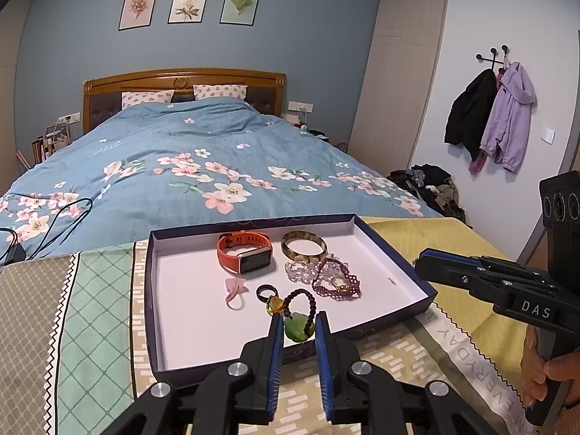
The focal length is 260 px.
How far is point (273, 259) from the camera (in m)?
0.31
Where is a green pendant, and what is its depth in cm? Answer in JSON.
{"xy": [293, 325], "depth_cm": 12.3}
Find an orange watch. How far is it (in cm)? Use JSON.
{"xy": [252, 260], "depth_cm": 27.6}
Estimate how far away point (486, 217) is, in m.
1.34
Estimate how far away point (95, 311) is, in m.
0.19
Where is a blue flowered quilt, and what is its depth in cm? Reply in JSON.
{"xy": [160, 164], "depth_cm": 61.1}
